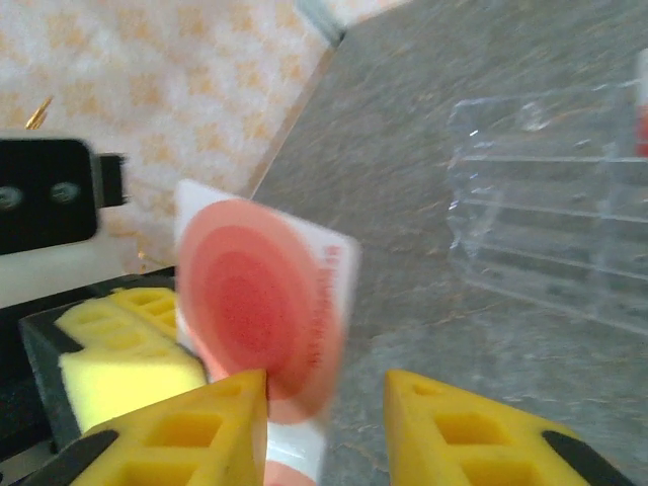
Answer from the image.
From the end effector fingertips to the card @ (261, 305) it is 2.6 centimeters.
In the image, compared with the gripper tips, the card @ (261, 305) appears higher.
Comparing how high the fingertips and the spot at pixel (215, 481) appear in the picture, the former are higher.
